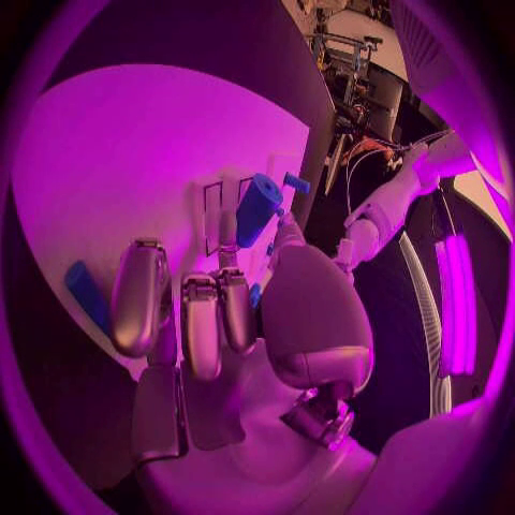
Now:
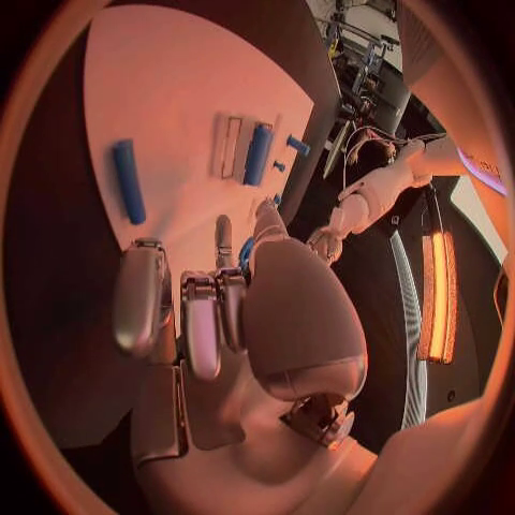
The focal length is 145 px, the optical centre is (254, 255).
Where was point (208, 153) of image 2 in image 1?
[187, 232]
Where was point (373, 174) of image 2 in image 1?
[379, 192]
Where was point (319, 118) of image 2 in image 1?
[315, 142]
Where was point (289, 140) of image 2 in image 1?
[285, 179]
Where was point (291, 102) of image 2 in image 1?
[283, 136]
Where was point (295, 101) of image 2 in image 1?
[288, 133]
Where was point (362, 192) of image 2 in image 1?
[369, 215]
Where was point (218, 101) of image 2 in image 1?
[187, 168]
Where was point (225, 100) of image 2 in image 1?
[197, 163]
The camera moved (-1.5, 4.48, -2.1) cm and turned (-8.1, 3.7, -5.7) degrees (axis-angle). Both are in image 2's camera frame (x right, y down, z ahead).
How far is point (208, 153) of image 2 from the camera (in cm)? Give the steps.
Same point in image 1: (187, 232)
Lens distortion: too large to triangulate
Estimated depth ≈ 12.8 cm
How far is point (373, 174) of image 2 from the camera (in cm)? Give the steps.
Same point in image 1: (379, 192)
Lens distortion: too large to triangulate
Estimated depth ≈ 30.8 cm
